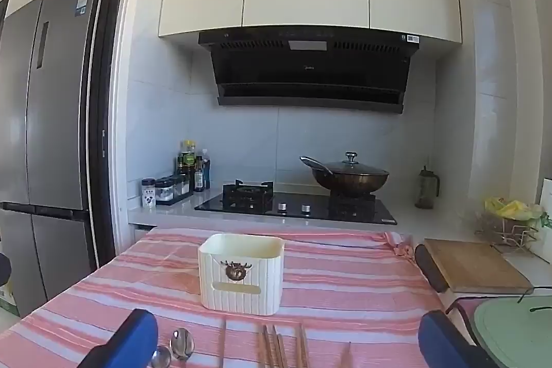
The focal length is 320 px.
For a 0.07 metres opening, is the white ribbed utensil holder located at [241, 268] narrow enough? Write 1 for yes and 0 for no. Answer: 0
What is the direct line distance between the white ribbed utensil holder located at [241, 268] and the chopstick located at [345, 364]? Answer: around 0.254 metres
